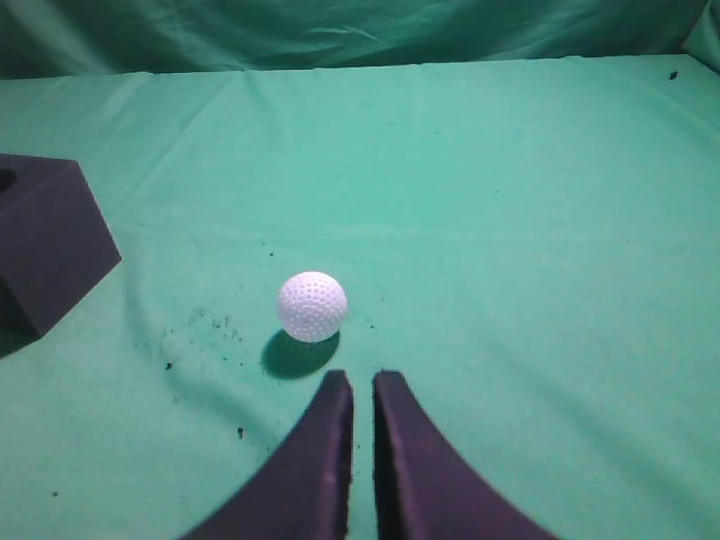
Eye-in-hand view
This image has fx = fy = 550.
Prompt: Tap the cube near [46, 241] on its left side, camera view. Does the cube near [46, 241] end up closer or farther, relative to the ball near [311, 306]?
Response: Closer

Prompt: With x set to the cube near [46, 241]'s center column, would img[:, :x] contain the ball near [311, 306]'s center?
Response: No

